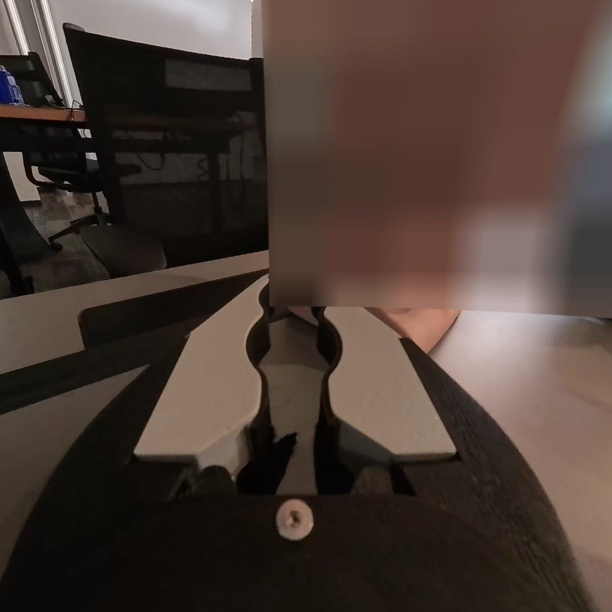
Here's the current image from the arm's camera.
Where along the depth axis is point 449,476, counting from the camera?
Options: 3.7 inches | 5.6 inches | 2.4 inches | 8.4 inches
2.4 inches
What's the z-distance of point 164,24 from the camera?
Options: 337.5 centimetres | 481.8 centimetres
337.5 centimetres
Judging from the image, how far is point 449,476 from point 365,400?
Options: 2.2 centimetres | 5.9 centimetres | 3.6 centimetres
2.2 centimetres
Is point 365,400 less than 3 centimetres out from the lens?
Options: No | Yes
No
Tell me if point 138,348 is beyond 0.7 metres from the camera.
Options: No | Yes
No
